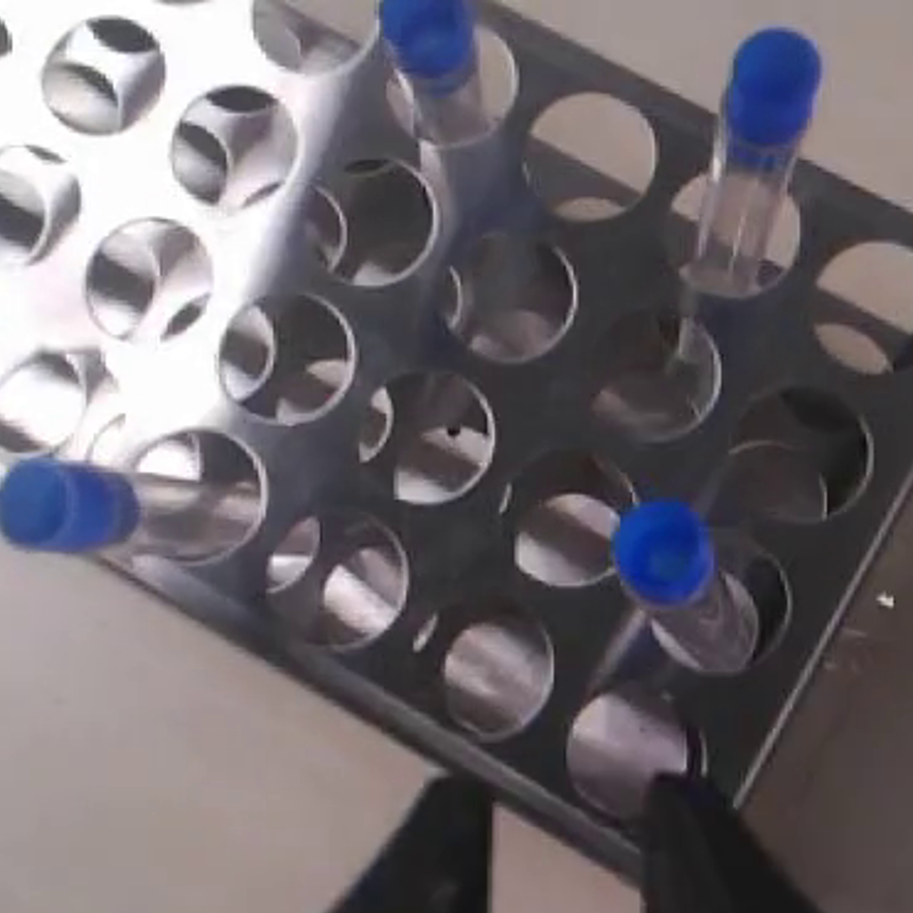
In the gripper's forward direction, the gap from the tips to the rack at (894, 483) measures 2.8 in.
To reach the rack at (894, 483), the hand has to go right.
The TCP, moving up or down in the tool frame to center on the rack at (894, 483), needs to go 0.6 in up.
